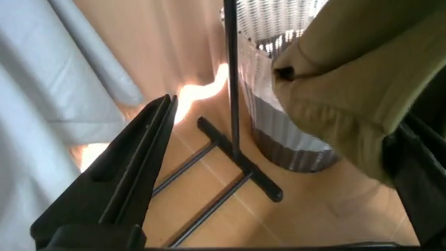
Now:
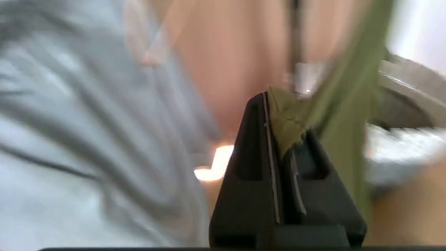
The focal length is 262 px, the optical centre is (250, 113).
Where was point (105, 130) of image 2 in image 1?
out of view
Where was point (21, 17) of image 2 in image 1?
out of view
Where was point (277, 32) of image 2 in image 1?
out of view
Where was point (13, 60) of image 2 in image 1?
out of view
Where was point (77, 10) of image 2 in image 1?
out of view
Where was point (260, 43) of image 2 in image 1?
out of view
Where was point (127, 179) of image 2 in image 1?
out of view
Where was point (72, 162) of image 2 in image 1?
out of view
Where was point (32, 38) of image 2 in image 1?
out of view
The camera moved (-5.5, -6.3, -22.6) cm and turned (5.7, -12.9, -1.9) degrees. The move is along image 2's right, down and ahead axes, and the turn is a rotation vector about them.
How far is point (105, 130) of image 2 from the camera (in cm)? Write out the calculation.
Match in image 1: out of view, so can't triangulate
Estimated depth ≈ 33.4 cm
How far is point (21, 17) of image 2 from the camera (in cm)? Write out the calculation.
Match in image 1: out of view, so can't triangulate
Estimated depth ≈ 23.2 cm
